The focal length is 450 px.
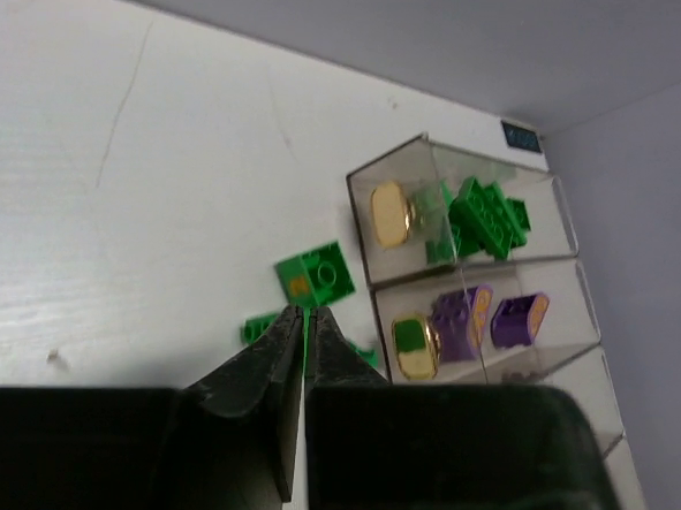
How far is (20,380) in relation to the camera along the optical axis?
154 millimetres

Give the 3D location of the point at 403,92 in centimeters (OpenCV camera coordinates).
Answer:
(5.4, -13.8, 39.0)

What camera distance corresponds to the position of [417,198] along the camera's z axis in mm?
266

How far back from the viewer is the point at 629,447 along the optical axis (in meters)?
0.603

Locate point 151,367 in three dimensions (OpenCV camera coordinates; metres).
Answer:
(-0.080, 0.048, 0.188)

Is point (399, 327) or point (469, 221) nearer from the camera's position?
point (399, 327)

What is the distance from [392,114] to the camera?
367 millimetres

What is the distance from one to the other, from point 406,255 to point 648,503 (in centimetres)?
57.9

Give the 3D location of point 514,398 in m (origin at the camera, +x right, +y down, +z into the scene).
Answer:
(0.013, 0.011, 0.034)

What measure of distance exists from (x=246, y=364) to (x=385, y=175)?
20.9 centimetres

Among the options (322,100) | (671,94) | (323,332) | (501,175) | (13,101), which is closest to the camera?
(323,332)

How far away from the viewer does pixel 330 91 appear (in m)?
0.319

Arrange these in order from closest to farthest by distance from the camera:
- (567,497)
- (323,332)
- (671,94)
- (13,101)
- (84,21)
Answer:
(567,497)
(323,332)
(13,101)
(84,21)
(671,94)

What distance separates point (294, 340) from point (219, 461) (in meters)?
0.062

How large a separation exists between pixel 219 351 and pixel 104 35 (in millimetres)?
159

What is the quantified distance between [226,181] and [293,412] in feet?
0.512

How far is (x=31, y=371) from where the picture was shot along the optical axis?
158mm

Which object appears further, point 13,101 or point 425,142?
point 425,142

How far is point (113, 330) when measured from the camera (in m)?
0.181

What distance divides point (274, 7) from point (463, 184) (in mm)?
184

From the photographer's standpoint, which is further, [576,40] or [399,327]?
[576,40]

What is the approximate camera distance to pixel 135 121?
0.210 m

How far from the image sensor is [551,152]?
0.653 m
